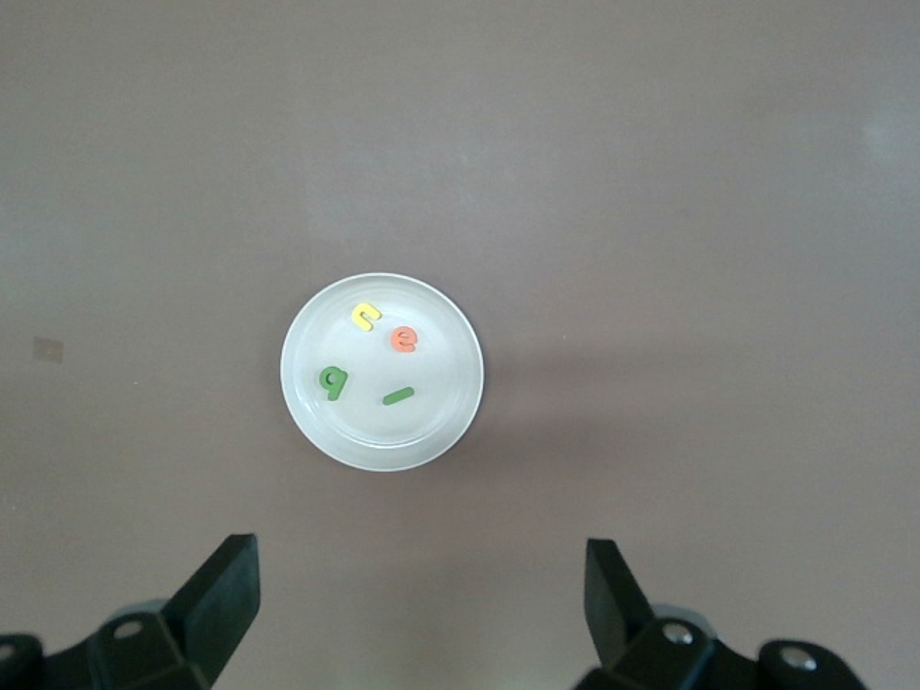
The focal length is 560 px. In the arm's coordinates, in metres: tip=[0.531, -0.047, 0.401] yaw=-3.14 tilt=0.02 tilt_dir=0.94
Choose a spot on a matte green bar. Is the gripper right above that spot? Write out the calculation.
Matte green bar: at (400, 394)
Where the gripper would land: (453, 355)
Error right in the picture ≈ -0.054 m
Error up in the picture ≈ -0.040 m
Picture right, in the arm's axes = (cos(yaw), sin(yaw)) = (cos(-3.14), sin(-3.14)) = (-1.000, -0.002)
Picture up, in the arm's axes = (-sin(yaw), cos(yaw)) = (0.002, -1.000)
Move = error right × picture right + error up × picture up = -0.054 × (-1.000, -0.002) + (-0.040) × (0.002, -1.000) = (0.054, 0.040) m
New position = tip + move = (0.531, -0.047) + (0.054, 0.040) = (0.585, -0.007) m
Length of the move = √(0.054² + 0.040²) = 0.067 m
Lined up (within 0.02 m)? 0.067 ≥ 0.02, so no
